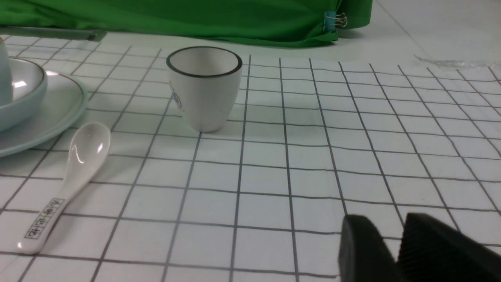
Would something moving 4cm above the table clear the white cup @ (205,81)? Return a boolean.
false

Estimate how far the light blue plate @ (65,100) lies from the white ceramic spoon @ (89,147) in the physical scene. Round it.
That's roughly 11cm.

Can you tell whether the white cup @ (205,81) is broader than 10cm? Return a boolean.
false

